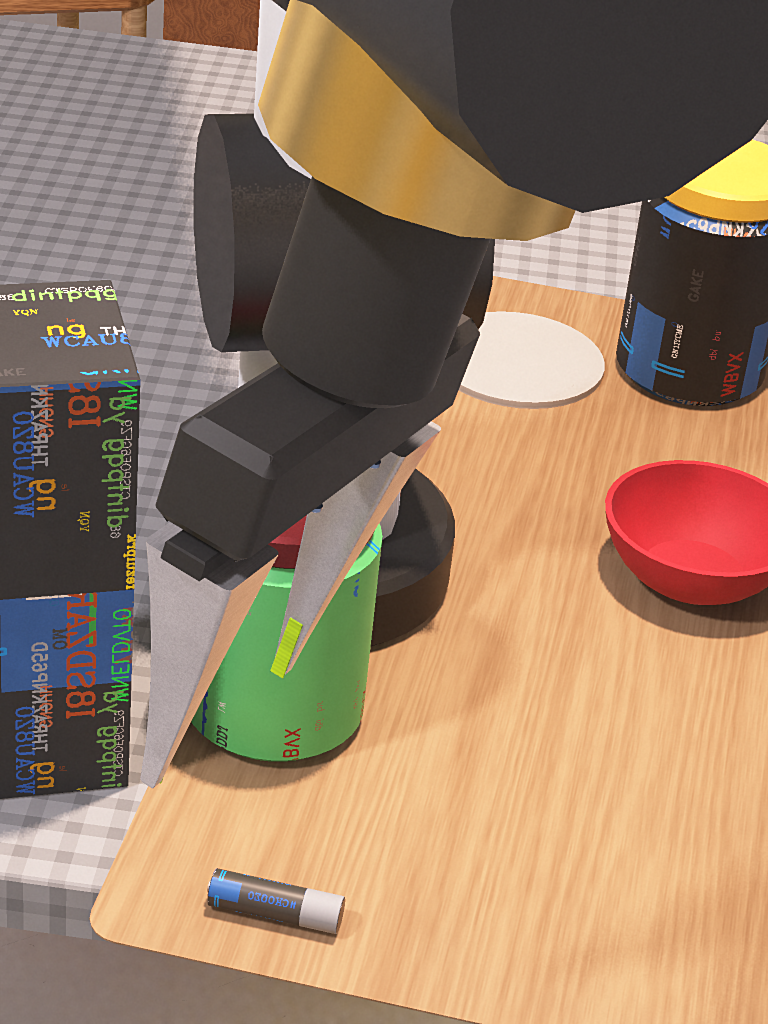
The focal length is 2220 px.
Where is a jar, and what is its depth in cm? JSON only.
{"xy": [701, 286], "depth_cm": 111.8}
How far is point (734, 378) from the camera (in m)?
1.151
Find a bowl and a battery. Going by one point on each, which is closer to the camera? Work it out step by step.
Bowl: pixel (692, 530), depth ≈ 105.6 cm
Battery: pixel (276, 900), depth ≈ 82.4 cm
Comparison: 82.4 < 105.6
Closer: battery
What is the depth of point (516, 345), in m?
1.191
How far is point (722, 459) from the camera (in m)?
1.123
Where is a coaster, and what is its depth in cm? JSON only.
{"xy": [531, 363], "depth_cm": 117.7}
